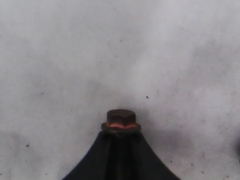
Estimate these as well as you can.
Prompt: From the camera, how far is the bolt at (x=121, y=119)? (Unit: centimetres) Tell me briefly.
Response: The camera is separated from the bolt at (x=121, y=119) by 10.5 centimetres.

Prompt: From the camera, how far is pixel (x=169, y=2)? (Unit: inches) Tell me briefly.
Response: From the lens, pixel (x=169, y=2) is about 4.8 inches away.

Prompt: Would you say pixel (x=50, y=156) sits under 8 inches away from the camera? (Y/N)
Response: Y

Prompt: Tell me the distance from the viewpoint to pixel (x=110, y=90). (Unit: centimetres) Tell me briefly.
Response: In camera coordinates, pixel (x=110, y=90) has a depth of 12.4 centimetres.

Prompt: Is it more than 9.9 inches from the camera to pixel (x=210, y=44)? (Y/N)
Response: N

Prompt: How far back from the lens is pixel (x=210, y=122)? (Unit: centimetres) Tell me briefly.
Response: Looking through the camera, pixel (x=210, y=122) is about 12.6 centimetres away.

